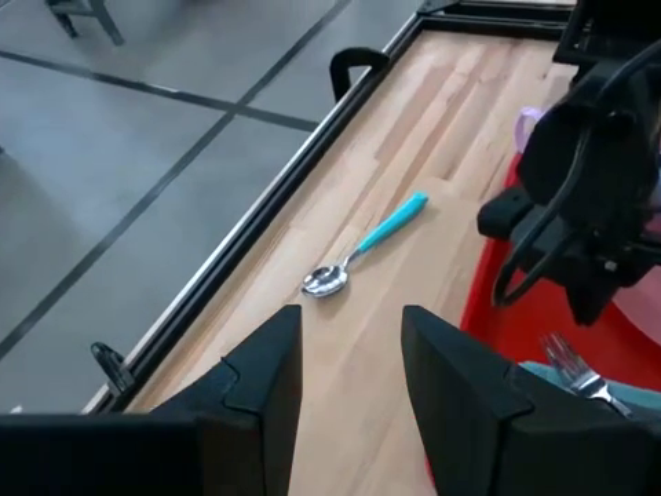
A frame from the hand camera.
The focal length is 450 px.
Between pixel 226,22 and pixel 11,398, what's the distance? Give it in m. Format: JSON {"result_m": 2.46}
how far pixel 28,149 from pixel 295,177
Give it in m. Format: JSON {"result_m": 2.51}
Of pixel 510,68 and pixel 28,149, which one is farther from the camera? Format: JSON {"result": "pixel 28,149"}
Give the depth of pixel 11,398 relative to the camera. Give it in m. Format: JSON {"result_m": 1.49}
